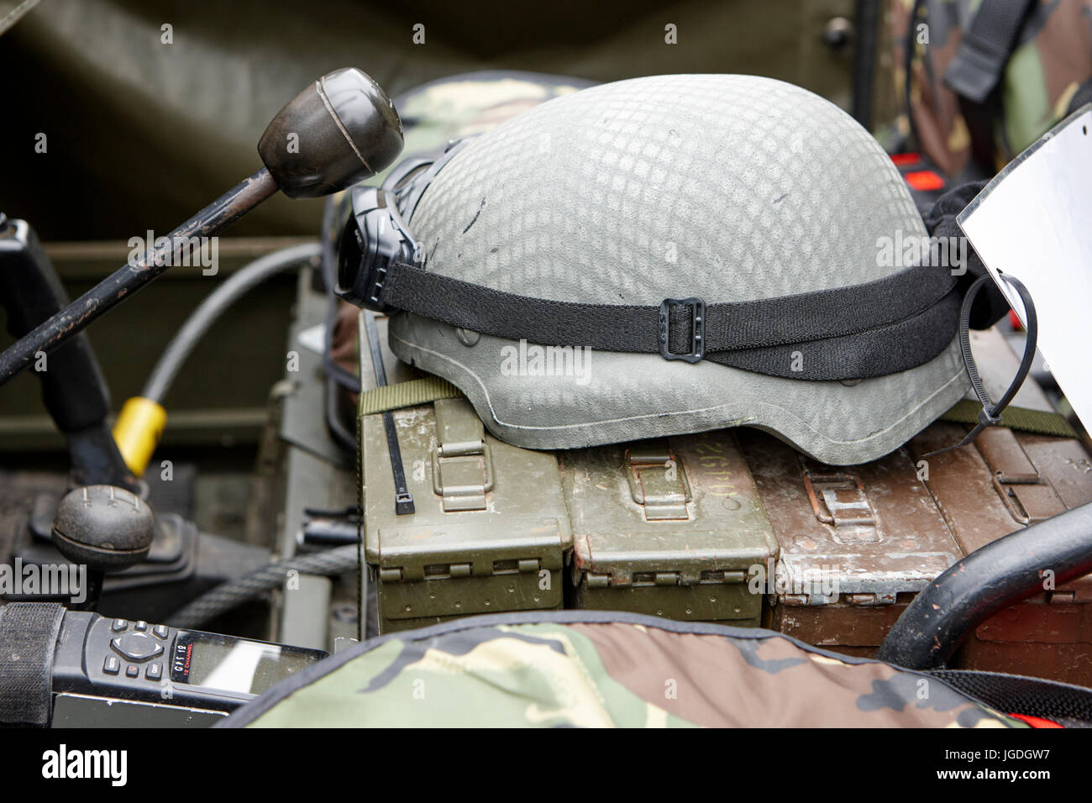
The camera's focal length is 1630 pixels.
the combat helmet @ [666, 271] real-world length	0.290 meters
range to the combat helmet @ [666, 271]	0.749 meters
